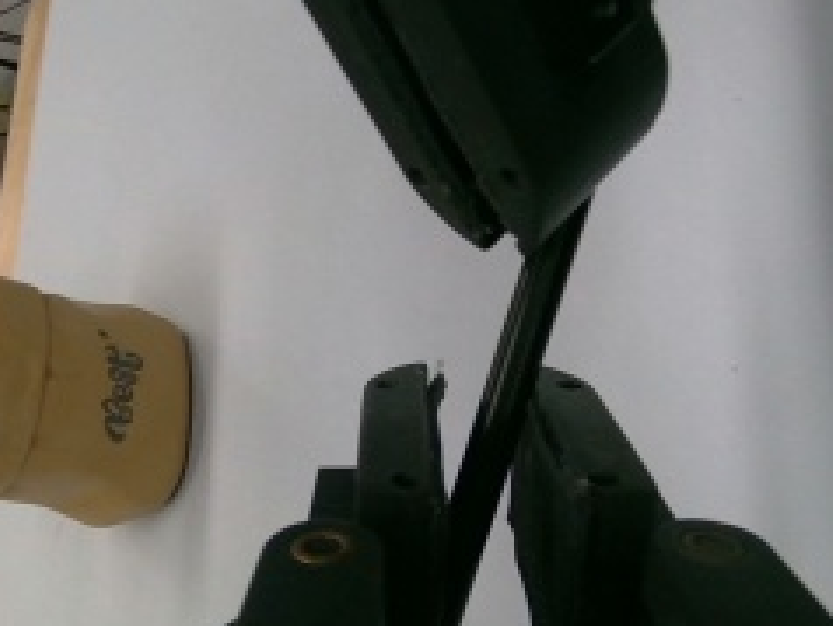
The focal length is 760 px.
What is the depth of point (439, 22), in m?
0.068
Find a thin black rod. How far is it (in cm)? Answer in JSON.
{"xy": [519, 340], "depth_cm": 8.1}
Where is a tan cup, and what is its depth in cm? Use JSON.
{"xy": [61, 414], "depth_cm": 24.8}
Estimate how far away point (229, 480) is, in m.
0.268
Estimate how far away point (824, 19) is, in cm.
15.9
